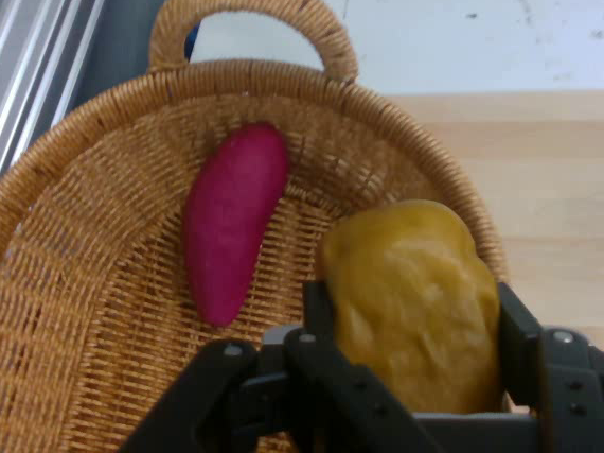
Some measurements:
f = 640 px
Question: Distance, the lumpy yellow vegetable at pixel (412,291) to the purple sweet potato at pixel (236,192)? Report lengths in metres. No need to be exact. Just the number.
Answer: 0.19

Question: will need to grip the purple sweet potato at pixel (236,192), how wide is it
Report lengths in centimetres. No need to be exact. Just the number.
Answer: 4

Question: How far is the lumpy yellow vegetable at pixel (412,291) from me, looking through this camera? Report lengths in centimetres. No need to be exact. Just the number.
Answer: 16

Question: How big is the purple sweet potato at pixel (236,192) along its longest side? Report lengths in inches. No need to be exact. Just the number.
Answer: 4

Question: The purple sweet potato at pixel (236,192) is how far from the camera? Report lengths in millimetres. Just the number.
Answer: 330

